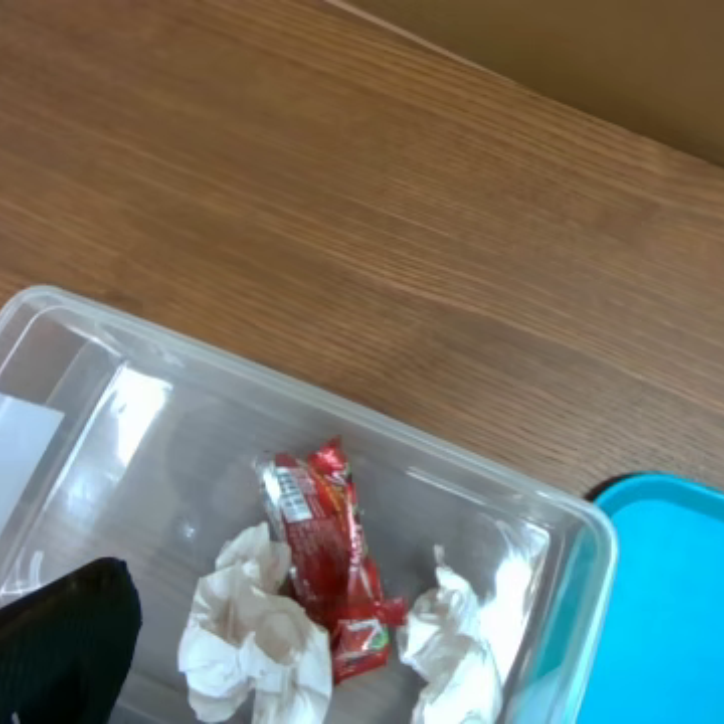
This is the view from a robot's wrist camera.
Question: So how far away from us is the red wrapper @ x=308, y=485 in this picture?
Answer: 35.8 cm from the camera.

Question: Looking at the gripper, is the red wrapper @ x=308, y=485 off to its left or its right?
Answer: Left, no doubt.

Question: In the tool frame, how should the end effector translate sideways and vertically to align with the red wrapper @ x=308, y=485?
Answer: The gripper should go 7.8 cm to the left and 14.5 cm down.

